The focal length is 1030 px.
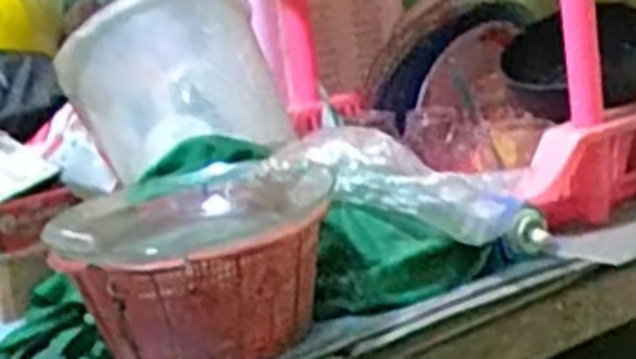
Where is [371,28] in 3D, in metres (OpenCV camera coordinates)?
(0.065, -0.185, 1.245)

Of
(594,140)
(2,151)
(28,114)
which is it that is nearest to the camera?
(594,140)

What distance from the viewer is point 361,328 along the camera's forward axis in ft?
2.417

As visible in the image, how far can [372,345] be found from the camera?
72.5 centimetres

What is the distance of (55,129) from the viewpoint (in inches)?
39.41

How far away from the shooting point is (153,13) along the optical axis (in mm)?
987

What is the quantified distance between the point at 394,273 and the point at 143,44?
36.6 centimetres

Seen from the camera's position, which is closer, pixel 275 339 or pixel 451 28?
pixel 275 339

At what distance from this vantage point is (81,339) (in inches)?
30.67

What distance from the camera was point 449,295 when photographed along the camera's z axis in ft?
2.560

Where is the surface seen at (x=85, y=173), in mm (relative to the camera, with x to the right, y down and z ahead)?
(-213, -6, 947)

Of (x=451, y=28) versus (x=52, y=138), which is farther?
(x=451, y=28)

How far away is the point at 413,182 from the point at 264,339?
0.545 ft

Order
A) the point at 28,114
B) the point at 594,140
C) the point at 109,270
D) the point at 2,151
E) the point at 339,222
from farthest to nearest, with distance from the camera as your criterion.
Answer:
1. the point at 28,114
2. the point at 2,151
3. the point at 594,140
4. the point at 339,222
5. the point at 109,270

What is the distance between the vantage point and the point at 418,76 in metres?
1.127

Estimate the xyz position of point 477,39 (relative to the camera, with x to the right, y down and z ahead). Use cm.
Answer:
(17.0, -15.0, 108.7)

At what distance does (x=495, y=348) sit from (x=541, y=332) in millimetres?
51

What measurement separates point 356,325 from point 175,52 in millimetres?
389

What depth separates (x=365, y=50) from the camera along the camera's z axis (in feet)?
4.063

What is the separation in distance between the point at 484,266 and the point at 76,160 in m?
0.396

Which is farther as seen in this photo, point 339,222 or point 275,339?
point 339,222

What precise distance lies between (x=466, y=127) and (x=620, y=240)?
24.8 cm

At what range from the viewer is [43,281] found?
0.896 meters
